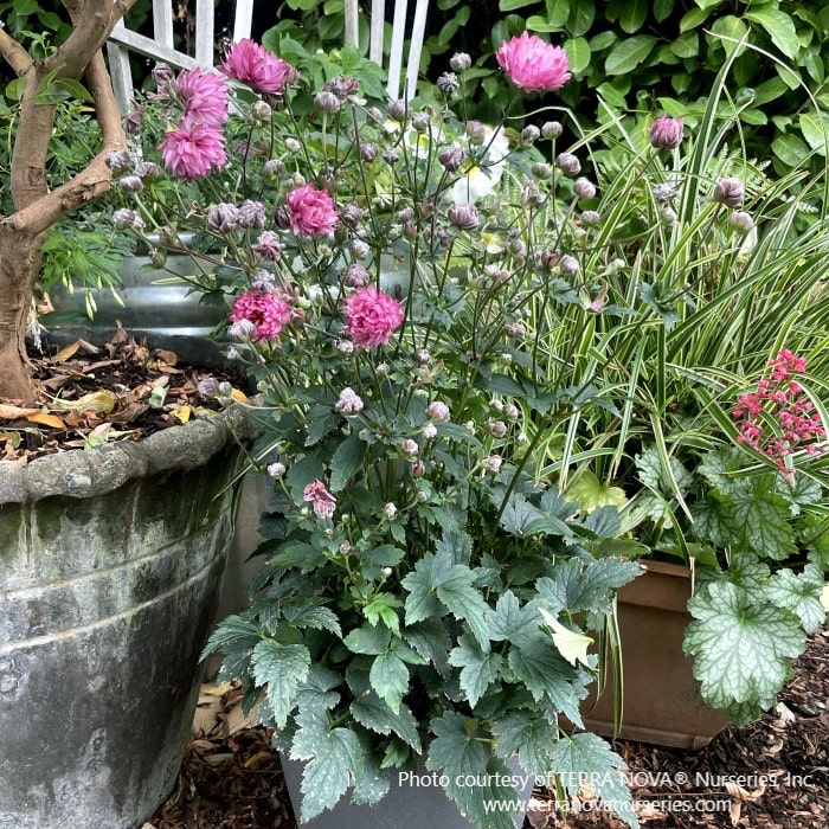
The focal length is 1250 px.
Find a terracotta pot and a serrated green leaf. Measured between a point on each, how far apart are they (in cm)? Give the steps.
Terracotta pot: at (655, 668), depth ~ 119.2 cm
Serrated green leaf: at (740, 647), depth ~ 108.4 cm
Difference in the image plane ~ 6.7 cm
Depth difference = 119.2 - 108.4 = 10.8 cm
Distance = sqrt(difference in the image plane**2 + depth difference**2) = sqrt(6.7**2 + 10.8**2) = 12.7 cm
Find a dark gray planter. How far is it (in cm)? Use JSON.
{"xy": [398, 803], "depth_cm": 100.8}
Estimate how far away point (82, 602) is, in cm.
97.1
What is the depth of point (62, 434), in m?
1.034
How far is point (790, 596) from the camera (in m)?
1.097
